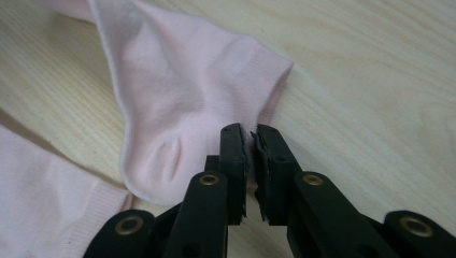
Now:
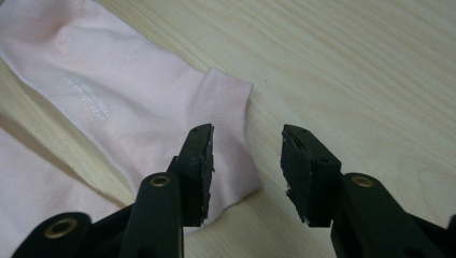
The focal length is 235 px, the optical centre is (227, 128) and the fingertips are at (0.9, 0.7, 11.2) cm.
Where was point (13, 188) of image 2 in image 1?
out of view
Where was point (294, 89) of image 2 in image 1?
[295, 38]
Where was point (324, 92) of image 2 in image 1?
[330, 39]
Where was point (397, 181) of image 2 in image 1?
[421, 131]
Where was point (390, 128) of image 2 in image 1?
[410, 73]
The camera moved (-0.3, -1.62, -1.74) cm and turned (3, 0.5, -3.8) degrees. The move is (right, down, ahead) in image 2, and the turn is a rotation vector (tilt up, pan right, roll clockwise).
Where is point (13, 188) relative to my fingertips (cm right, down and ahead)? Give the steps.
Match in image 1: out of view, so can't triangulate
Depth by eye ≈ 12.7 cm
Right of the camera = (x − centre x) × depth / focal length = (13 − 227) × 12.7 / 235 = -11.6 cm
Down from the camera = (y − centre y) × depth / focal length = (188 − 128) × 12.7 / 235 = 3.2 cm
Offset = (right, down, depth) − fingertips = (-11.6, 3.2, 12.7) − (0.9, 0.7, 11.2) = (-12.5, 2.5, 1.5) cm
Between the fingers? no
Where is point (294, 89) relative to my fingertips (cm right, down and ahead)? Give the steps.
Match in image 1: (295, 38)
Lens distortion: small
Without the rotation = (295, 38) rotated by (-3, -0.5, 3.8) degrees = (297, 57)
Parallax in y = 57 − 89 = -32 px
Pixels from centre = 57 − 128 = -71 px
Depth = (focal length × move down − pixels from centre × move ahead) / parallax = (235 × (-1.62) − (-71) × (-1.74)) / (-32) = (-380.7 − 123.54) / (-32) = -504.24 / (-32) = 15.8 cm
Right of the camera = (x − centre x) × depth / focal length = (294 − 227) × 15.8 / 235 = 4.5 cm
Down from the camera = (y − centre y) × depth / focal length = (89 − 128) × 15.8 / 235 = -2.6 cm
Offset = (right, down, depth) − fingertips = (4.5, -2.6, 15.8) − (0.9, 0.7, 11.2) = (3.6, -3.3, 4.6) cm
Between the fingers? no
